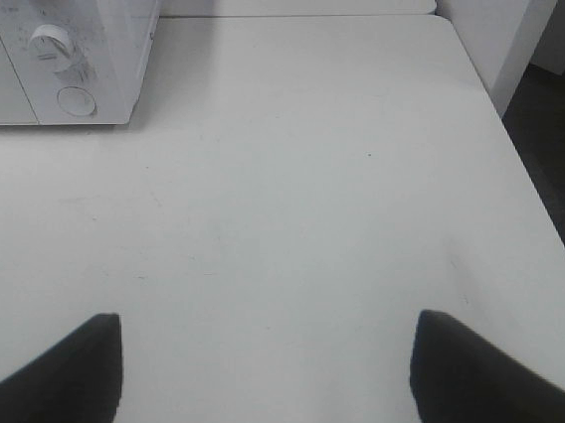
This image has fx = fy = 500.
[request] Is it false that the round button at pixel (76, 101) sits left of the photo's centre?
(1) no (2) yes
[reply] 1
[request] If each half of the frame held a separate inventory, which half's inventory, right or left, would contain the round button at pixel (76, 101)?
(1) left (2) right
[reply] 1
